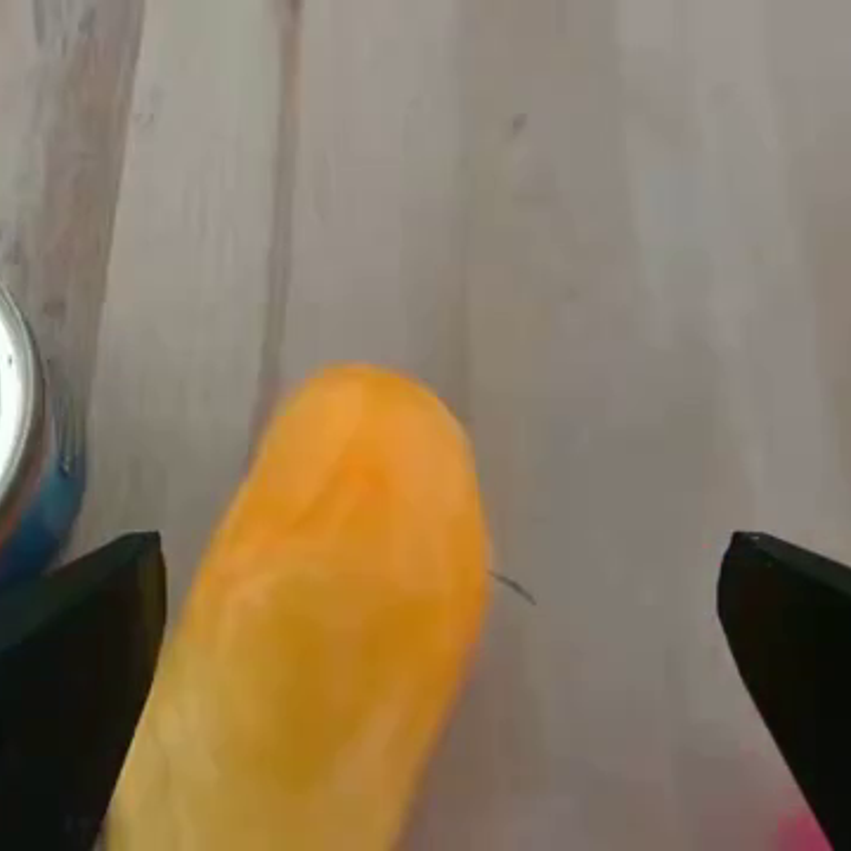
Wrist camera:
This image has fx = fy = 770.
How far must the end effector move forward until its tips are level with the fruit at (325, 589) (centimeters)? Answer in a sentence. Ignoring sideways offset, the fruit at (325, 589) is ahead of the fingertips along the gripper's axis by 2.3 cm.
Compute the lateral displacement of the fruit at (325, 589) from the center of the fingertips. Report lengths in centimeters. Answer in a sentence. The side offset from the fingertips to the fruit at (325, 589) works out to 1.8 cm left.
